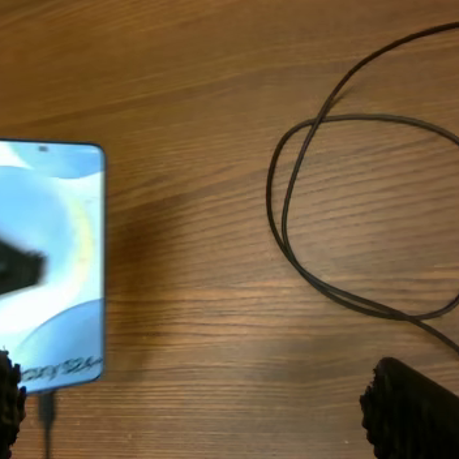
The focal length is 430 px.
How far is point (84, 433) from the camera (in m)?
0.407
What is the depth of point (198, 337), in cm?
40.2
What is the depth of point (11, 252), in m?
0.237
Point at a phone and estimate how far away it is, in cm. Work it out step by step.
Position in the image: (38, 177)
Endpoints: (38, 141), (38, 390)
Size in the image = 390 - 141 = 249 px
Physical size ~ 15.3 cm
Distance from the camera = focal length * physical size / size in the image = 430 * 15.3 / 249 = 26.4 cm
